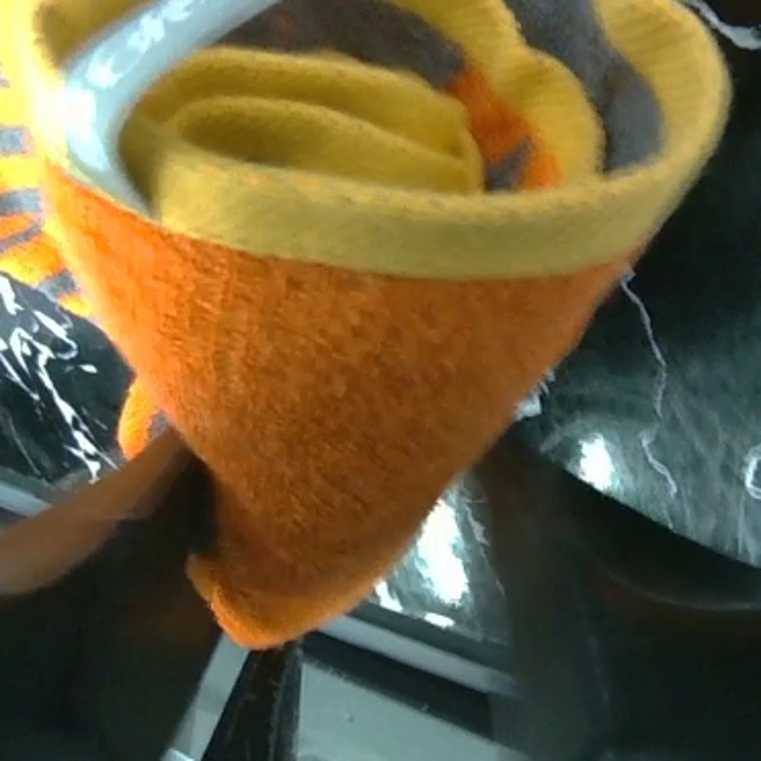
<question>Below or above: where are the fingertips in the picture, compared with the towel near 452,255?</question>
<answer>below</answer>
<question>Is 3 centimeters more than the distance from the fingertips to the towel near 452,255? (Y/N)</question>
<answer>N</answer>
